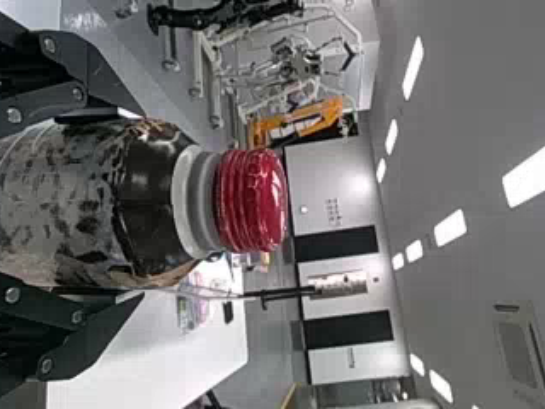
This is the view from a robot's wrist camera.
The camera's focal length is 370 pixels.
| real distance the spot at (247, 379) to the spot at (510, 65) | 410 centimetres. |
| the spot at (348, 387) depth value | 713 centimetres. |
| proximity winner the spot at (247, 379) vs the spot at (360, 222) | The spot at (247, 379). |
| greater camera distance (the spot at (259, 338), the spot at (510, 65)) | The spot at (259, 338). |
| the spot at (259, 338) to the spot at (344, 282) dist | 306 centimetres. |
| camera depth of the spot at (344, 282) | 757 centimetres. |
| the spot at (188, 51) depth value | 348 centimetres. |
